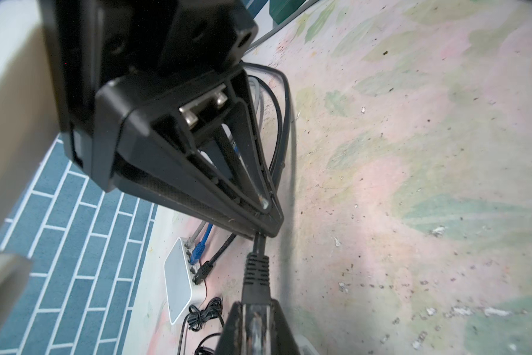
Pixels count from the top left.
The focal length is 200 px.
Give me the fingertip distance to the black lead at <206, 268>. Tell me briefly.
My estimate: 190 millimeters.

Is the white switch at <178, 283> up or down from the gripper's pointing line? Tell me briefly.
You'd move down.

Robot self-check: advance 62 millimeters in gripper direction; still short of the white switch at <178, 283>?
Yes

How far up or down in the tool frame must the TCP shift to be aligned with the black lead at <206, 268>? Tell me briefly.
The gripper should go 116 millimeters down.

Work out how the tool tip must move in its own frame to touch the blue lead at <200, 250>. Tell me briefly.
It's 75 millimeters left, 111 millimeters down and 164 millimeters forward.

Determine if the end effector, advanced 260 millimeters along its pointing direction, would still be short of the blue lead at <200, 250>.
No

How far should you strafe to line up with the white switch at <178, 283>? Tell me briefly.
That's 110 millimeters left.

